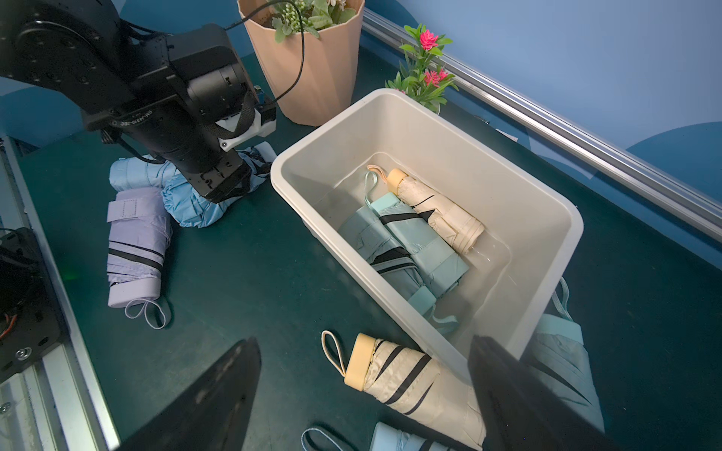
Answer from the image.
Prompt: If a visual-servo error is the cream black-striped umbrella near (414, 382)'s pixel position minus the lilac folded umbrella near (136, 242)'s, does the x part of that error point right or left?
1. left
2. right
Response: 2

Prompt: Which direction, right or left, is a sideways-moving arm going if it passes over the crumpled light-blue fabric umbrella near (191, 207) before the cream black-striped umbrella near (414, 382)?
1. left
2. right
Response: 2

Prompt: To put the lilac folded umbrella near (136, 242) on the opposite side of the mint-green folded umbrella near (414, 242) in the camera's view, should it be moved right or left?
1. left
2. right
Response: 2

